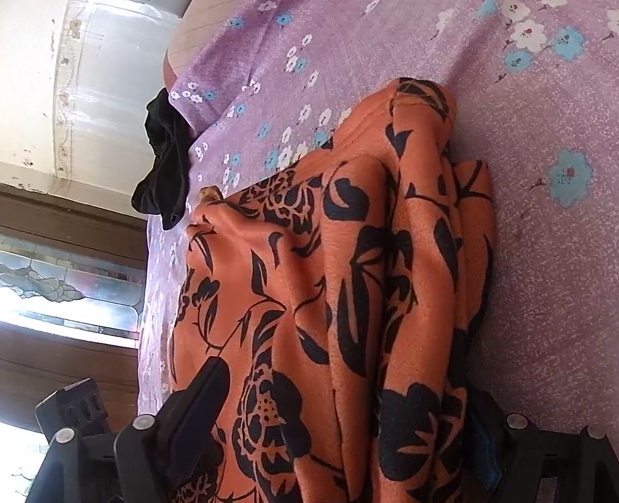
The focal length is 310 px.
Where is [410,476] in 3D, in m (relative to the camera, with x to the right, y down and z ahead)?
(0.026, 0.060, 0.062)

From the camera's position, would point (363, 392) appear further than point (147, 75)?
No

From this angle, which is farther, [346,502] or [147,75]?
[147,75]

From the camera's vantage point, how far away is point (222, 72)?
465 mm

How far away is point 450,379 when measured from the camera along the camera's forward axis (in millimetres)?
74

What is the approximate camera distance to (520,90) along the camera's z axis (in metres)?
0.099

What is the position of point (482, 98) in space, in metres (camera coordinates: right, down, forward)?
(0.082, -0.076, 0.117)

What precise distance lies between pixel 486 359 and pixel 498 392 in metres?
0.014

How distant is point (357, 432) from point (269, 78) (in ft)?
1.348

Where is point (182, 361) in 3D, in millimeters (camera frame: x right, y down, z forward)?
(-92, 77, 194)

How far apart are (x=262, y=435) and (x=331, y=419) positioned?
3.4 centimetres

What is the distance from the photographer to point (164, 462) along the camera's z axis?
0.061 meters

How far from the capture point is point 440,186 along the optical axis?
8.8 cm

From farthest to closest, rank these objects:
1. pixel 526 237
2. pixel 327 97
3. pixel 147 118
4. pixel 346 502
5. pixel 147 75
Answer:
pixel 147 75, pixel 147 118, pixel 327 97, pixel 526 237, pixel 346 502

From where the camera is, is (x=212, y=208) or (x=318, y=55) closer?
(x=212, y=208)

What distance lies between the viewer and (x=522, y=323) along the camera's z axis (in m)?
0.085

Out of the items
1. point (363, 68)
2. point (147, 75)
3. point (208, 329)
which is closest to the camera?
point (208, 329)

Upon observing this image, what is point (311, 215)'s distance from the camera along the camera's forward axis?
0.131 m

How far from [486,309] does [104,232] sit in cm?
146.0

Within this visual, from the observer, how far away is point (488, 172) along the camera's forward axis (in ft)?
0.350

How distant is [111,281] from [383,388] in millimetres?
1362

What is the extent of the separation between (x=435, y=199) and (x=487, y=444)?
7.5 centimetres

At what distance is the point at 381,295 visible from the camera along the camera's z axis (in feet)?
0.292
